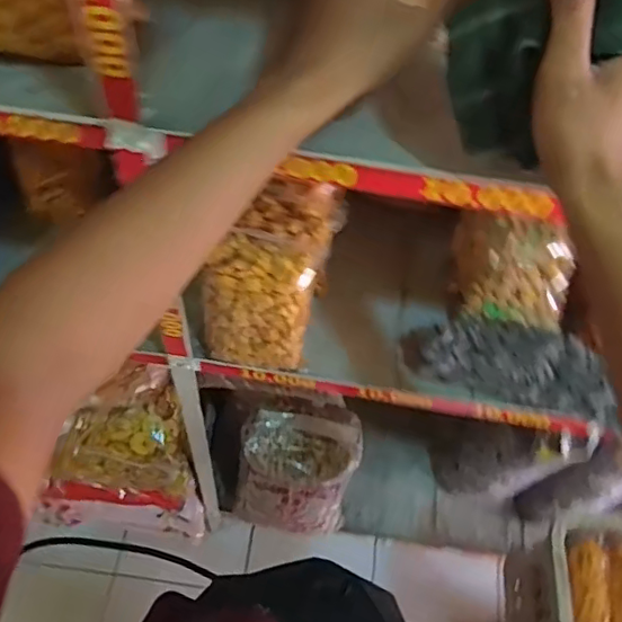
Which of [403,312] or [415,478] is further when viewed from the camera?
[415,478]

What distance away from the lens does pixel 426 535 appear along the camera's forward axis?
4.331ft

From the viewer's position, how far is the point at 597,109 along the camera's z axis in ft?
1.089

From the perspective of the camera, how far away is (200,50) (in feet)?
1.658

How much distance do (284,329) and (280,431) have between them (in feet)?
1.488

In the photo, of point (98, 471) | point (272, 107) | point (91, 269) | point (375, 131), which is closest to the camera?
point (91, 269)

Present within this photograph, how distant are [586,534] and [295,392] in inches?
18.42

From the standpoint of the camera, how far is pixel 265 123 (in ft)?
1.253

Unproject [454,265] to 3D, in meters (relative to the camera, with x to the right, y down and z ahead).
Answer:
(0.192, -0.061, 0.839)

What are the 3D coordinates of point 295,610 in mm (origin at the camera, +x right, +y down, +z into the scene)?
(-12, 243, 511)

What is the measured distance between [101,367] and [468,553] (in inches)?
45.69

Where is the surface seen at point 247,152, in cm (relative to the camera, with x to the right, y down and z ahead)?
(-3.9, -9.6, 38.1)

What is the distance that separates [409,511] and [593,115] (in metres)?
1.119

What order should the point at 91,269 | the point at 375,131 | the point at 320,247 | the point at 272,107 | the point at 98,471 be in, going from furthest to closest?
the point at 98,471 > the point at 320,247 > the point at 375,131 > the point at 272,107 > the point at 91,269

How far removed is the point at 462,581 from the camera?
4.291 ft

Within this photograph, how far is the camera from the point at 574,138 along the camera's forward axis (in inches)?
13.41

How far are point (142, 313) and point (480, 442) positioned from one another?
92.4cm

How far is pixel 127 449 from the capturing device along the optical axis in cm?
102.7

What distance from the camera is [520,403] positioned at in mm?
713

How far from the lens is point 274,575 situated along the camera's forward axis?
54.7 centimetres

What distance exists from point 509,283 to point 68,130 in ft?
1.675

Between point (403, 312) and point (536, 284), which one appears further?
point (403, 312)
